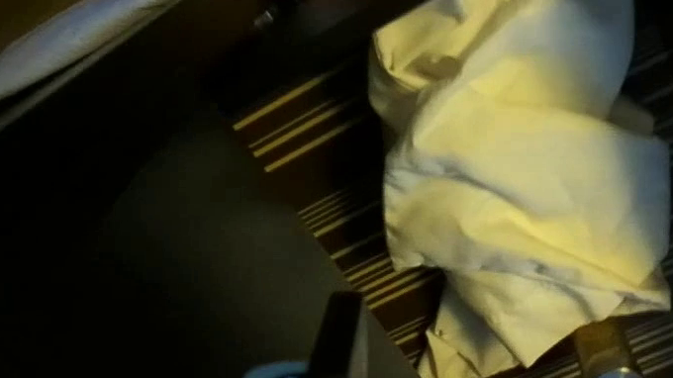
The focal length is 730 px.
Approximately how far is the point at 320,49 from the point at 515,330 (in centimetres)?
25.6

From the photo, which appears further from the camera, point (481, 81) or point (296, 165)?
point (296, 165)

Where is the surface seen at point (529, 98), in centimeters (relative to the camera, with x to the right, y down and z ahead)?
(12.2, -5.7, 45.4)

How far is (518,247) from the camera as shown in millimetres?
470

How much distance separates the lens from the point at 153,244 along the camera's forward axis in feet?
0.906

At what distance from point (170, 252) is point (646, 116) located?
1.119ft

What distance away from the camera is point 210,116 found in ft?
1.119

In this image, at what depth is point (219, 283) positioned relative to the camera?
29.9 cm

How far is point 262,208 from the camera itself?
34.9 centimetres

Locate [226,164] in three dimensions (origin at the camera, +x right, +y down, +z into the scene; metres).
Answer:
(-0.049, -0.010, 0.336)

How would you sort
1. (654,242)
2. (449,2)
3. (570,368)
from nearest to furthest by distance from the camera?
(449,2) < (654,242) < (570,368)

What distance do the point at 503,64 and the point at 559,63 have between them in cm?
3.9

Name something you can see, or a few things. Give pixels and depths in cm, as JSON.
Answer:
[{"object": "cloth", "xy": [526, 164], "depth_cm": 45.1}]

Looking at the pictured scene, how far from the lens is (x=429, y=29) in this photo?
41.7 cm

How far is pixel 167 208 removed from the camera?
29.1 cm

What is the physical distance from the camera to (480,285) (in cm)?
50.0

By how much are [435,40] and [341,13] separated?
0.217ft
